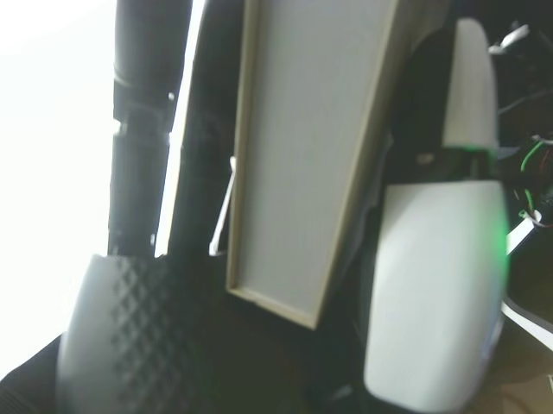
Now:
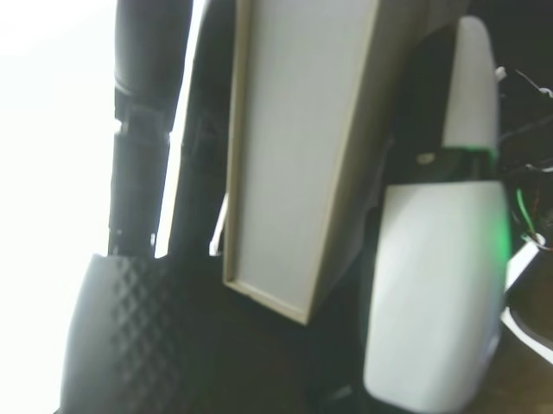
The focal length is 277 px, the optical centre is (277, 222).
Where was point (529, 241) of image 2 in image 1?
[526, 217]
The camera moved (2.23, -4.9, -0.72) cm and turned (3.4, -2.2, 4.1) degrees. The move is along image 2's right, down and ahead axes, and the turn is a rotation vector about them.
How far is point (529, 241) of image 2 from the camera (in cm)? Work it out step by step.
Match in image 1: (526, 217)
Lens distortion: too large to triangulate
Depth by eye ~ 47.9 cm
